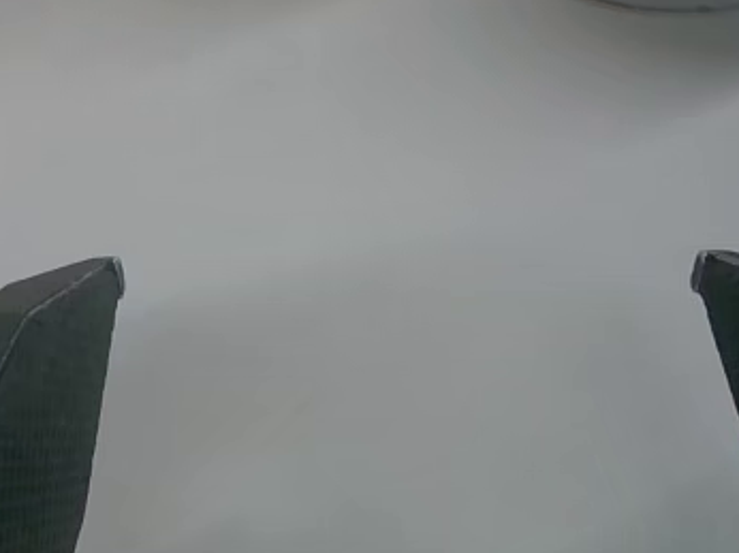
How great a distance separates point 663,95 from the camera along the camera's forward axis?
16.3cm

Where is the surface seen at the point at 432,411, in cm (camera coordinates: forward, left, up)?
(12.8, -0.9, -2.0)

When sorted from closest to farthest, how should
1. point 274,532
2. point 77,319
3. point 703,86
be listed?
point 77,319
point 274,532
point 703,86

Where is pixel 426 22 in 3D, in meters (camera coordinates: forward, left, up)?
(0.184, -0.012, 0.056)

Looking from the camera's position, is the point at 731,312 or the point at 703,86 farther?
the point at 703,86

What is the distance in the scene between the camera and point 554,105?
0.165m

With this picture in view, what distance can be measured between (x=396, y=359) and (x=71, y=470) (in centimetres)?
6.1

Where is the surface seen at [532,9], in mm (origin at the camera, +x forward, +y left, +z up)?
(182, -35, 58)

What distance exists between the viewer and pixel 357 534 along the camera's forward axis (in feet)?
0.387

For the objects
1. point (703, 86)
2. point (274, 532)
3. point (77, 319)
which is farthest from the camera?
point (703, 86)

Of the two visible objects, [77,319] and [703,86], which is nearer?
[77,319]

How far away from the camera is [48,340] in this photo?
7.7 cm

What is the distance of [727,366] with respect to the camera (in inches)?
3.88

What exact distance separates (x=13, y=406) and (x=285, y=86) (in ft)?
0.395

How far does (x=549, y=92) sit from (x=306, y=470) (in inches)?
3.54

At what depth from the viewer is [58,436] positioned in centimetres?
7.9

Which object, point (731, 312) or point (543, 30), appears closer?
point (731, 312)

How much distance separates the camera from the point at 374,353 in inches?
5.29

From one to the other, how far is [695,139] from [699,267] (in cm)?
6.1

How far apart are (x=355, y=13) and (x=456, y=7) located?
0.074ft

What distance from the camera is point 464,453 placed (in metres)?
0.123

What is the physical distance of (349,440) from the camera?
0.412ft
